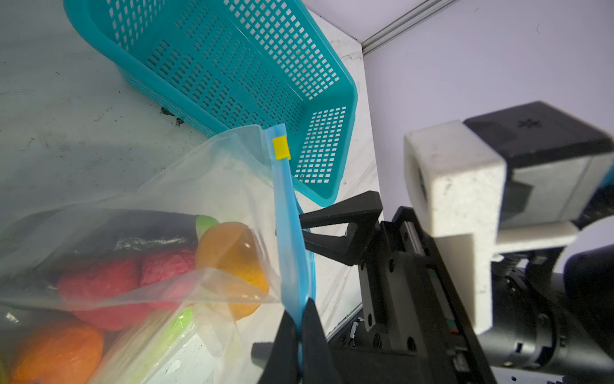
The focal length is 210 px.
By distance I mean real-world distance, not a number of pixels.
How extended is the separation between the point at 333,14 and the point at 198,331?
2.344 feet

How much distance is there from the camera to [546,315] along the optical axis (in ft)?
0.39

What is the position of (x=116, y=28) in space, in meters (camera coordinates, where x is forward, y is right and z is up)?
(0.218, -0.187, 0.152)

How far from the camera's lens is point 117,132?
0.838ft

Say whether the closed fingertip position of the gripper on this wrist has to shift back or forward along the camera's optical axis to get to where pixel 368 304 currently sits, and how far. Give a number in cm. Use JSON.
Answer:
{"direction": "forward", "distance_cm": 6.1}

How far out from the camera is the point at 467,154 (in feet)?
0.22

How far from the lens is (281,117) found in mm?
432

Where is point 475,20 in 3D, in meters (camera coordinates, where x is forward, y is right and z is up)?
(0.546, 0.441, 0.399)

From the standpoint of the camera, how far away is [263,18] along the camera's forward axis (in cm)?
36.0

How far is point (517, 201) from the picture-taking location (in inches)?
2.62

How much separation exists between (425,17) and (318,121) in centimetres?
47.6

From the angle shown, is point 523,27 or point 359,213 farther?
point 523,27

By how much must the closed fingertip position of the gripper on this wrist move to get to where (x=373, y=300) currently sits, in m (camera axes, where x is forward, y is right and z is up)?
(0.058, 0.051, -0.023)

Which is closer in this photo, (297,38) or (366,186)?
(297,38)

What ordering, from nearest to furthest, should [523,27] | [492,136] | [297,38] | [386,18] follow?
[492,136] → [297,38] → [523,27] → [386,18]

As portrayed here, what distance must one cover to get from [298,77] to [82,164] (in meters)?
0.36

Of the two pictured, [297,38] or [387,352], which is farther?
[297,38]

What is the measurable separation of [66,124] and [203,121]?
145 millimetres

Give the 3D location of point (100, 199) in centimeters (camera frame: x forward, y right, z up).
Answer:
(24.0, -22.3, -1.1)

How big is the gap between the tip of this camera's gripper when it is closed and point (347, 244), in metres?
0.09

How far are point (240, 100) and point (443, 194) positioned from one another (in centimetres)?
36.6

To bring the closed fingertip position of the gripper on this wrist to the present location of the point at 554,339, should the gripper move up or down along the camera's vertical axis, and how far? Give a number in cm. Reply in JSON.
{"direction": "down", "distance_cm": 2.5}

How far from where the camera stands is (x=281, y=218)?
100 millimetres

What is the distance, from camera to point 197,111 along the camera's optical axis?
21.8 cm

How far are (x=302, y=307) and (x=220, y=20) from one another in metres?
0.43

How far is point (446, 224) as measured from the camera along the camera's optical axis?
0.244ft

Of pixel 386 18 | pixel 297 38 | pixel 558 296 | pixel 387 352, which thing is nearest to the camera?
pixel 387 352
